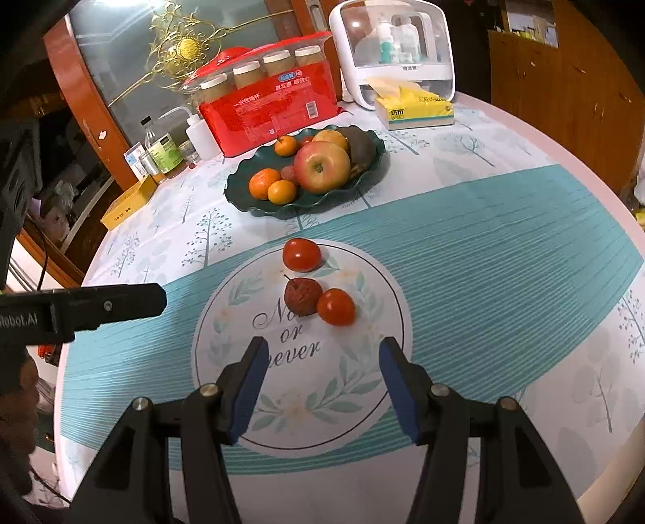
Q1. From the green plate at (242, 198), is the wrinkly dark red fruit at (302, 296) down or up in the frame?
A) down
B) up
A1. A

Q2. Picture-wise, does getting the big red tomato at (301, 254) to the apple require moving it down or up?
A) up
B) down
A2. A

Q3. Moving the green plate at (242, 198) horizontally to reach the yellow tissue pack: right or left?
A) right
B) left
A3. A

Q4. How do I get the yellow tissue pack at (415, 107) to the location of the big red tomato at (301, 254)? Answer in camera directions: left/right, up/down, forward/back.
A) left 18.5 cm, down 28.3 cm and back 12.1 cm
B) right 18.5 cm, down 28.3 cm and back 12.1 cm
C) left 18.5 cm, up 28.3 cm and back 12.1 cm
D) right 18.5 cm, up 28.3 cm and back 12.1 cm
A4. A

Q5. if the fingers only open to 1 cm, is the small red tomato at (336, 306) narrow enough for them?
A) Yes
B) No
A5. B

